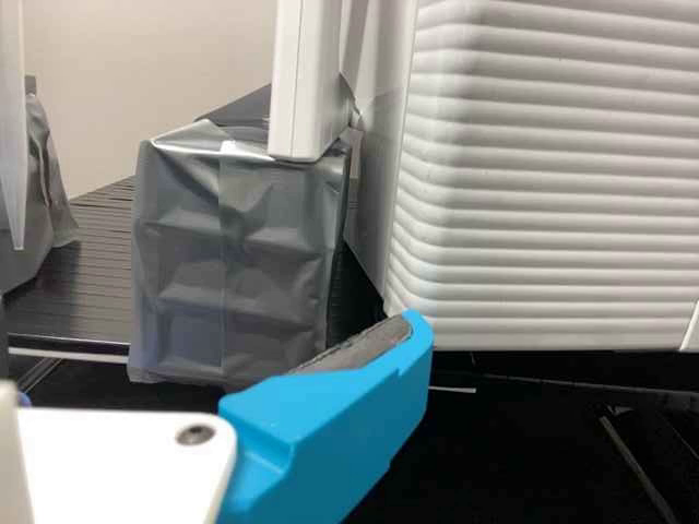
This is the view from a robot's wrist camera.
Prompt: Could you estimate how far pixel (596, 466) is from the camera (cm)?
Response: Roughly 30.7 cm.

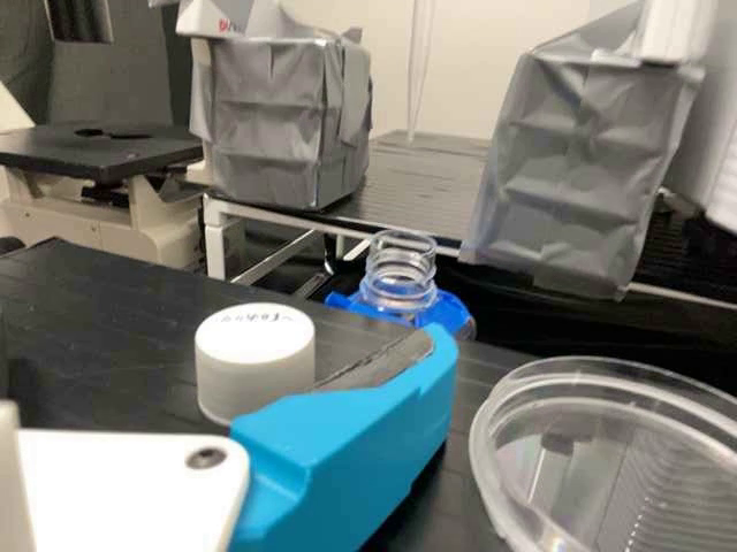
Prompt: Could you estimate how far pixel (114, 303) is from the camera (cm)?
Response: Roughly 22.8 cm.

